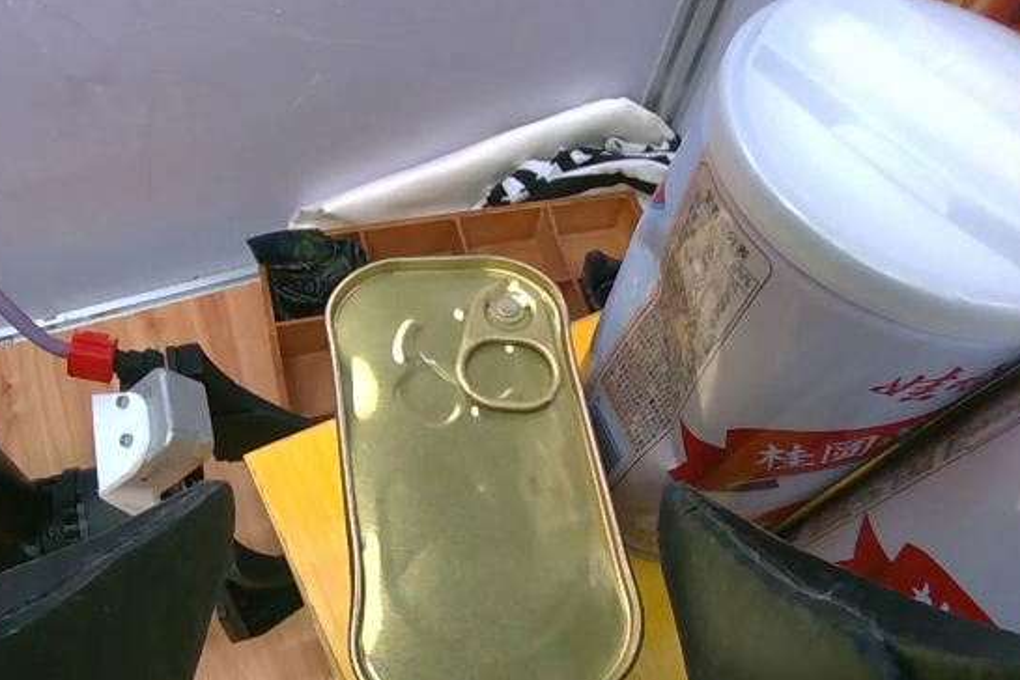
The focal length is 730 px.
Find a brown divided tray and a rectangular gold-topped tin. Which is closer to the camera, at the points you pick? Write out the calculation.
Brown divided tray: pixel (544, 234), depth: about 66.3 cm
Rectangular gold-topped tin: pixel (494, 602), depth: about 13.8 cm
Depths: 13.8 < 66.3
Closer to the camera: rectangular gold-topped tin
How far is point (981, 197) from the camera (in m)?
0.097
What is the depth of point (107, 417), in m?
0.313
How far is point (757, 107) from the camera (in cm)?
10.4
